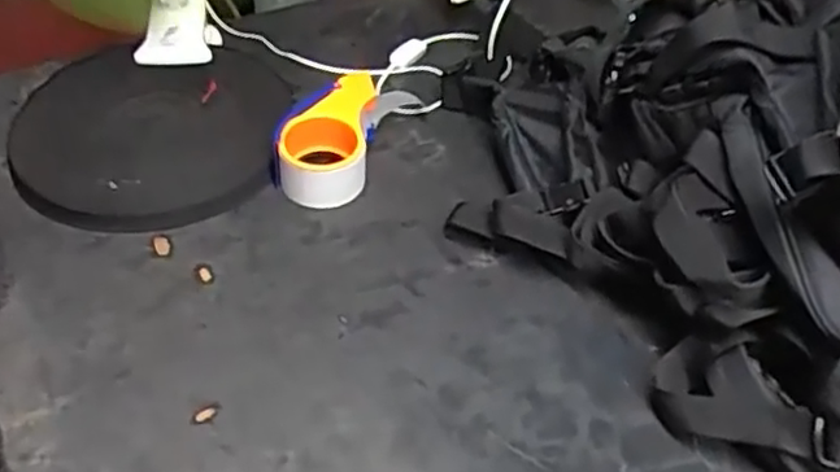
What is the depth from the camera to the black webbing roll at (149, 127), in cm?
80.3
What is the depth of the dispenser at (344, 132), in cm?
78.3
